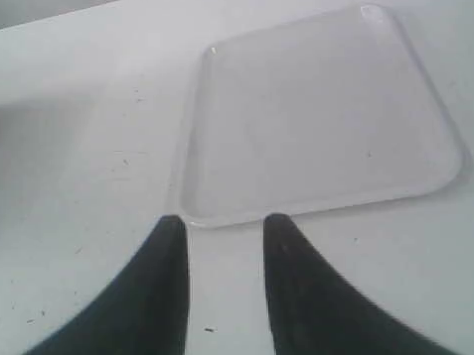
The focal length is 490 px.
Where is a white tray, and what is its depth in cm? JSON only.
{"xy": [313, 115], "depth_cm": 39.8}
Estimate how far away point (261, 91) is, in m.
0.446
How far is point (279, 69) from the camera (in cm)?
46.4
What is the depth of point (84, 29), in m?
0.705
